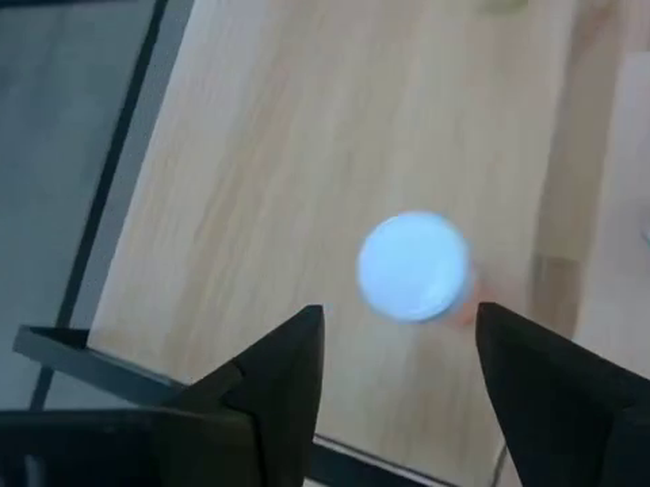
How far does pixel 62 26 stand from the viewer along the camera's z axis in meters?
1.971

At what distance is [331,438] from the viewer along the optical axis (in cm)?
16.3

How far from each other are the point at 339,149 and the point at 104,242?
1.589 meters

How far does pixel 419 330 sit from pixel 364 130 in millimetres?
86

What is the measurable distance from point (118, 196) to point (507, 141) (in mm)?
1647

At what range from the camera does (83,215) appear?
1.662 metres

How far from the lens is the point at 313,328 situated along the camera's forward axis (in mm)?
91

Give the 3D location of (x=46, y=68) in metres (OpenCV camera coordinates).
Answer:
(-1.179, -0.747, 1.956)

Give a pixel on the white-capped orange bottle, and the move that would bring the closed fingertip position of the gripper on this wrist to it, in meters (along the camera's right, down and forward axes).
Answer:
[412, 265], offset (0.002, -0.015, -0.007)

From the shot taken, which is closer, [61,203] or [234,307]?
[234,307]

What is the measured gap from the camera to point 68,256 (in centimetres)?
165.3

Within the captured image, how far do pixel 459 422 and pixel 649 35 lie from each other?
0.297m

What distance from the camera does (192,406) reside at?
0.060 meters

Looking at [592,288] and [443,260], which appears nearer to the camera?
[443,260]

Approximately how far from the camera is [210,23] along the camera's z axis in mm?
236

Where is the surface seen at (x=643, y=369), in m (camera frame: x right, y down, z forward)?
(0.187, 0.074, 0.241)

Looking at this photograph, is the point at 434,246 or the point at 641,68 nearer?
the point at 434,246

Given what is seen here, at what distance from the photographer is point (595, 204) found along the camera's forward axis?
0.271 meters
